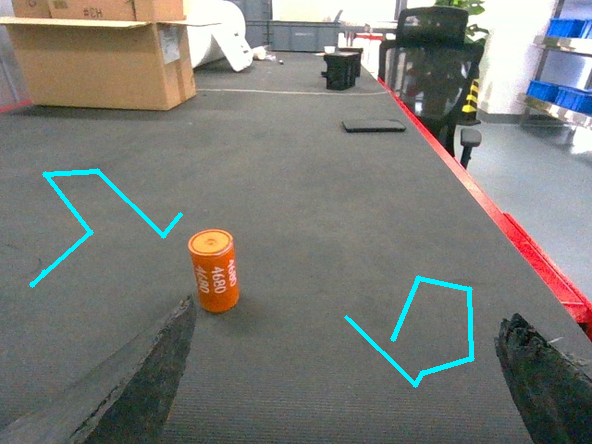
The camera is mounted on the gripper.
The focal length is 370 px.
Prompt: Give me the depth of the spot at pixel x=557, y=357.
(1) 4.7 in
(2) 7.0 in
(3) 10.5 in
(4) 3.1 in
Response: (4)

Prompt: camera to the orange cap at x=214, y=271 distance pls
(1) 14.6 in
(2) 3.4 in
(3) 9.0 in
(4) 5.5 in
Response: (1)

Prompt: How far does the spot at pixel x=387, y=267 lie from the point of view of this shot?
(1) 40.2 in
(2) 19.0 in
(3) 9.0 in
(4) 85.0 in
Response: (2)

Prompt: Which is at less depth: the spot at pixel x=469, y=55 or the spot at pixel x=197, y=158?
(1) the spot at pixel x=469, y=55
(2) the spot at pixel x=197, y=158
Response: (2)

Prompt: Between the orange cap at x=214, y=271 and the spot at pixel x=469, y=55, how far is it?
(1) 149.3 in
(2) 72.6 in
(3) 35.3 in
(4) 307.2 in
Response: (2)

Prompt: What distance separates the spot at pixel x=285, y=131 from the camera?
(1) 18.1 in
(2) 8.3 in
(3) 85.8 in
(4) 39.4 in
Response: (4)

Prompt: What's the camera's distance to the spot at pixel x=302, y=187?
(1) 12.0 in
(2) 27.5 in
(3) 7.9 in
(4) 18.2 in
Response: (2)

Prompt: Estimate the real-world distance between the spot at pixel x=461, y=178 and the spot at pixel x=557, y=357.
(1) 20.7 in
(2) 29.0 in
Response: (2)

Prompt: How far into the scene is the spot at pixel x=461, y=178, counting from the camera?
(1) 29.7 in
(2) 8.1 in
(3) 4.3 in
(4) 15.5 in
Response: (1)

